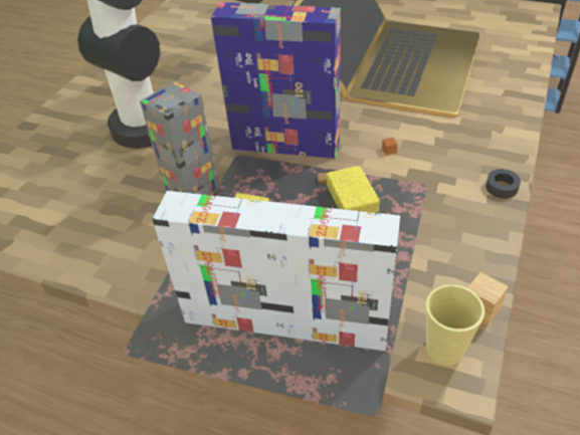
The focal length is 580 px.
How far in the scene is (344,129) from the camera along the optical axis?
111.4 centimetres

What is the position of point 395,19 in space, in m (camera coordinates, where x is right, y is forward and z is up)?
(0.257, 1.410, 0.481)

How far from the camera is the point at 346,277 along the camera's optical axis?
0.676m

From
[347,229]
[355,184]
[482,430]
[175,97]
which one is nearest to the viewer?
[347,229]

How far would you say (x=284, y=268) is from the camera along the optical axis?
688 mm

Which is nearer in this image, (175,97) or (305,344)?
(305,344)

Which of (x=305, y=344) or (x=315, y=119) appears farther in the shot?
(x=315, y=119)

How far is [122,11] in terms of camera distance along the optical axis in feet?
3.127

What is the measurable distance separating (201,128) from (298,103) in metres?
0.174

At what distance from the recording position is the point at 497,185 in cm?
95.3

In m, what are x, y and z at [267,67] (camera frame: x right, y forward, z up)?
(-0.036, 0.947, 0.242)

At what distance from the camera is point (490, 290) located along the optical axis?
0.769 m

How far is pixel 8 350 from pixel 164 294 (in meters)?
1.044

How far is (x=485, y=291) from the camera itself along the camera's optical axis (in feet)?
2.520

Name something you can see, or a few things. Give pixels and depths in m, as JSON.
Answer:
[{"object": "sponge", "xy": [352, 190], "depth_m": 0.944}, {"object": "box", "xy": [279, 76], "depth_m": 0.954}]

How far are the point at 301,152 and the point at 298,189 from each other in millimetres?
91

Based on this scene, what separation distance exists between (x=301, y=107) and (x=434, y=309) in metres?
0.427

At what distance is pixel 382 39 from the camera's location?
1.322 m
